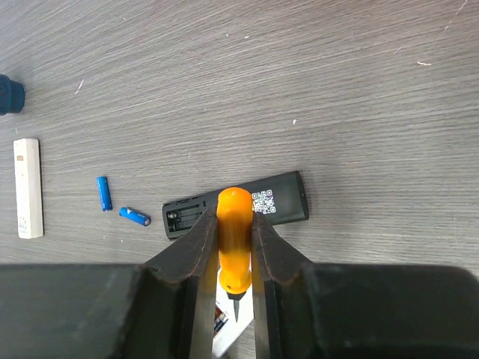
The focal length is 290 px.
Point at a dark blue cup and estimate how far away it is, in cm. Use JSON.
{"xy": [12, 93], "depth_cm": 44.5}
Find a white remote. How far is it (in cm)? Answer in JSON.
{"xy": [28, 209], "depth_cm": 42.5}
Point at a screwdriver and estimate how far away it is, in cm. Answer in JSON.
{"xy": [235, 201], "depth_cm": 12.4}
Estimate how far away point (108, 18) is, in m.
0.36
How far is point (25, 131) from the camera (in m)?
0.47
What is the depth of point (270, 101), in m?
0.25
